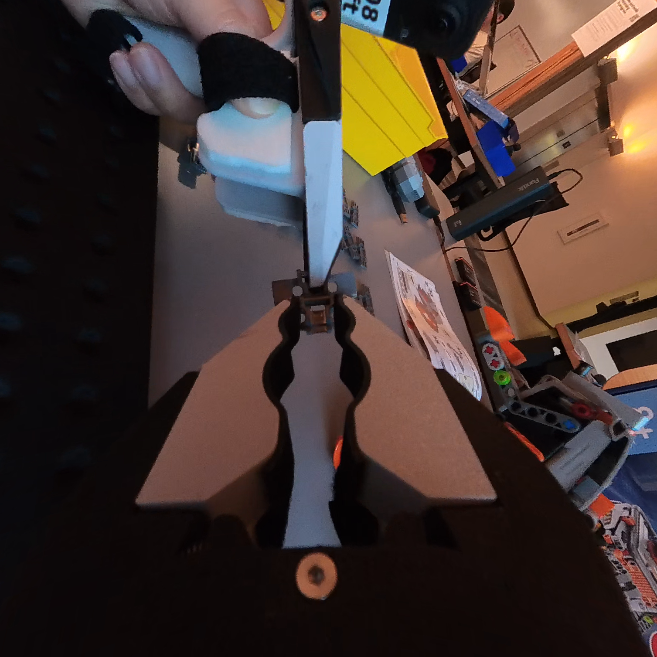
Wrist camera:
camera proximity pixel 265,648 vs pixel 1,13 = pixel 265,648
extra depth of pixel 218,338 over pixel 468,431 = 11.6 centimetres
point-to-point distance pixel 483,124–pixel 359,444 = 278.6 centimetres
